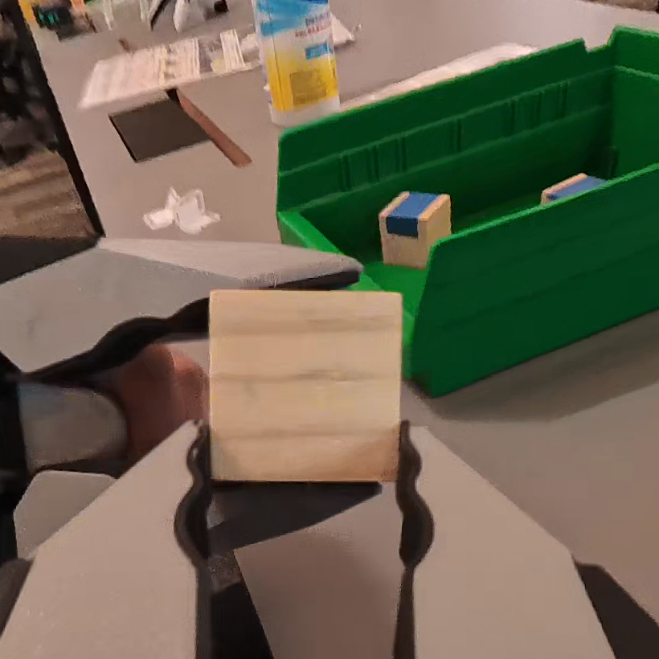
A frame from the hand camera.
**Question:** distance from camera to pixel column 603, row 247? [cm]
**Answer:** 37 cm

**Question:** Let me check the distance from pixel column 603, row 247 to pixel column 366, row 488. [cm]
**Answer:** 28 cm

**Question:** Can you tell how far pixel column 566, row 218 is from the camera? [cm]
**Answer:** 34 cm

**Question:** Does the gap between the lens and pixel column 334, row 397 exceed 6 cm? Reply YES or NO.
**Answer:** YES

